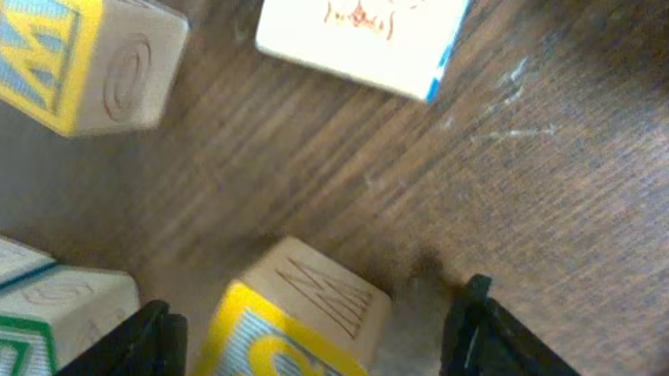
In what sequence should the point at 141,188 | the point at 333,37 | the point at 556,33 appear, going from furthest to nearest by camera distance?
1. the point at 141,188
2. the point at 556,33
3. the point at 333,37

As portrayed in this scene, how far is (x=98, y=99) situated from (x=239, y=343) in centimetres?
6.1

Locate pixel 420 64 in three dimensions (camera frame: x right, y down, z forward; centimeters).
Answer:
(1.3, -1.9, 7.0)

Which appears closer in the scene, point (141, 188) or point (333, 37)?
point (333, 37)

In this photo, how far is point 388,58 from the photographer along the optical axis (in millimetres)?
72

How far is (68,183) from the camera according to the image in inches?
5.34

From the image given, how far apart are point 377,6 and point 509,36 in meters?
0.040

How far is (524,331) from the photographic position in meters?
0.080

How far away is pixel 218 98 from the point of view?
0.383 ft

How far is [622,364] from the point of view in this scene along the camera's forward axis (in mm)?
104

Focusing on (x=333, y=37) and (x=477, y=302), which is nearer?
(x=333, y=37)

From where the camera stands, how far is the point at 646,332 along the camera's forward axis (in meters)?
0.101

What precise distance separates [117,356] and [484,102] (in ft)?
0.285

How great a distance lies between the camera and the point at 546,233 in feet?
0.337

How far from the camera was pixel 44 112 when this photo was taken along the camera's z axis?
91 mm

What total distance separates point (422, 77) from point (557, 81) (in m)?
0.042

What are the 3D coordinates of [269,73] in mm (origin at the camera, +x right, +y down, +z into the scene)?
(-17, -29, 112)

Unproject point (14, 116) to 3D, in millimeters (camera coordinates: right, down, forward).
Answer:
(-106, -24, 137)

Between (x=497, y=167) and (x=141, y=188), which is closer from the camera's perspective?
(x=497, y=167)

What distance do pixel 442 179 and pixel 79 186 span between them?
0.109 metres

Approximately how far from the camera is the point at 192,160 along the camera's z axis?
12.2cm

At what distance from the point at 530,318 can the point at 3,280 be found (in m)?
0.139

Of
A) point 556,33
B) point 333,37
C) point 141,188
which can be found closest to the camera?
point 333,37
